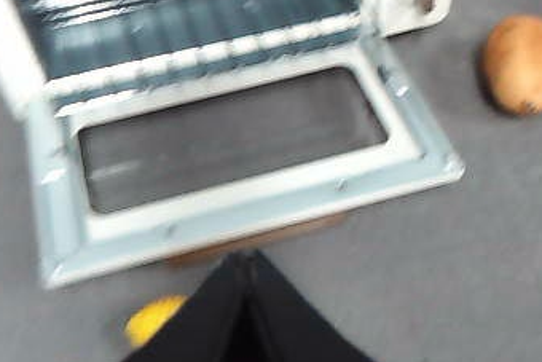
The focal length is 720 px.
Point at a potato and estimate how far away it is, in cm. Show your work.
Position in the image: (528, 51)
Opposite edges: (527, 15), (527, 114)
Span in the image = 114 - 15 = 99 px
True span ≈ 7.8 cm
Distance = focal length * true span / span in the image = 720 * 7.8 / 99 = 56.7 cm
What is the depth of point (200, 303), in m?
0.107
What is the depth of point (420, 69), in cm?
60.6
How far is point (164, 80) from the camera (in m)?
0.566
